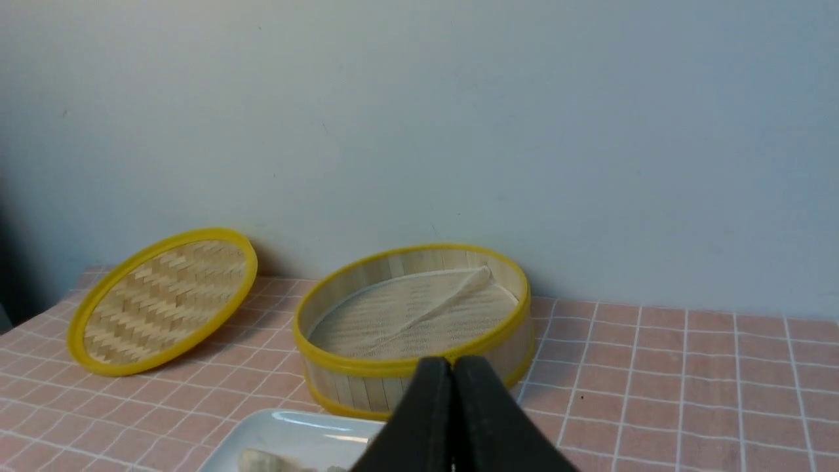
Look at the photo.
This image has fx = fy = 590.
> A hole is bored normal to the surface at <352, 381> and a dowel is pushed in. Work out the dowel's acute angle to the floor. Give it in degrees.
0°
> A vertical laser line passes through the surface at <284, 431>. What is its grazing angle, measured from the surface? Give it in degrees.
60°
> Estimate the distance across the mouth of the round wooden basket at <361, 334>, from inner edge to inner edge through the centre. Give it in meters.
0.253 meters
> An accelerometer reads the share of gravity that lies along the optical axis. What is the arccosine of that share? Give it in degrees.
67°
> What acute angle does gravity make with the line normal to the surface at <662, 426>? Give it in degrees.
0°
